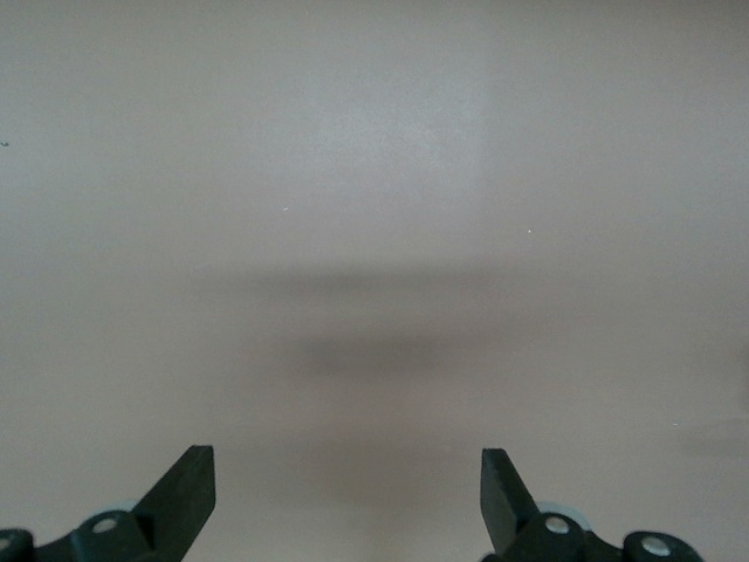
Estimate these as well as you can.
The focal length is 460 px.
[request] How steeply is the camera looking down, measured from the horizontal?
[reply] About 78 degrees.
